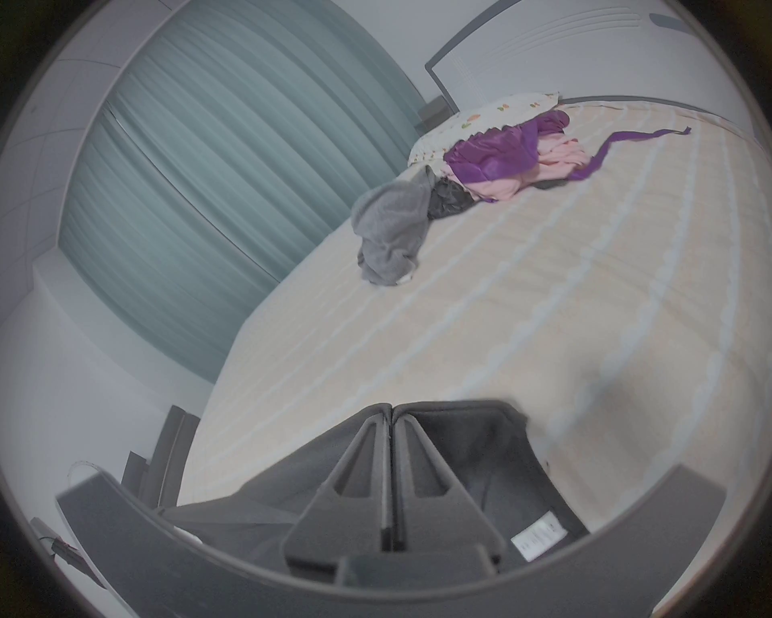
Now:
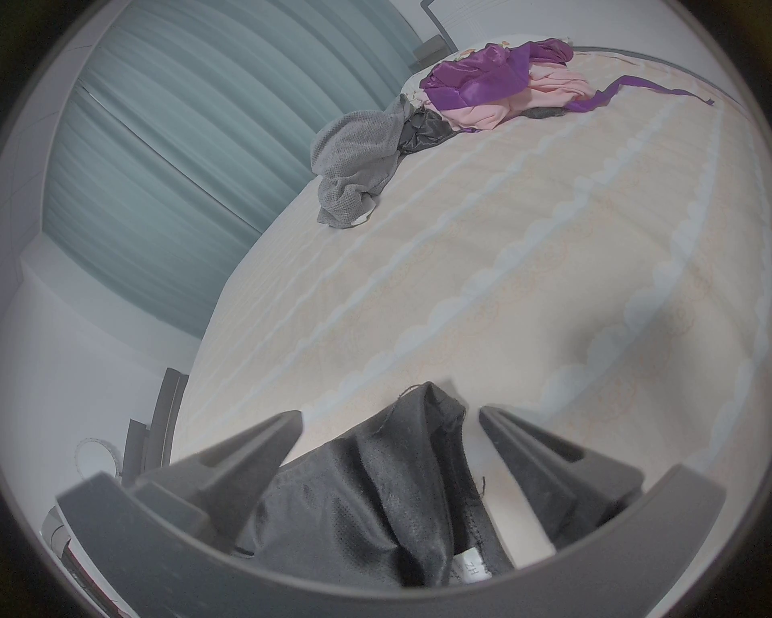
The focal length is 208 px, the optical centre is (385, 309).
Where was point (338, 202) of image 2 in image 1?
[387, 264]
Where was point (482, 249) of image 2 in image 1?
[519, 307]
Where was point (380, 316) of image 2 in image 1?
[445, 361]
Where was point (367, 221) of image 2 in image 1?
[411, 281]
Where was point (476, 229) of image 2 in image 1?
[512, 291]
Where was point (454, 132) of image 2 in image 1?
[474, 201]
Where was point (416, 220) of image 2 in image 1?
[460, 282]
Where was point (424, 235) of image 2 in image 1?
[470, 296]
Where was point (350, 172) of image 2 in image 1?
[393, 237]
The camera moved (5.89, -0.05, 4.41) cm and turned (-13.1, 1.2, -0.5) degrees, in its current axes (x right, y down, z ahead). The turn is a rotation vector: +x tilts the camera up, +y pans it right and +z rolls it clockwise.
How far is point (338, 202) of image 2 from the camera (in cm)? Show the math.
In image 1: (387, 264)
Lens distortion: too large to triangulate
Depth ≈ 25.1 cm
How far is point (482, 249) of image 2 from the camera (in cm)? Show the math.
In image 1: (519, 307)
Lens distortion: too large to triangulate
Depth ≈ 13.5 cm
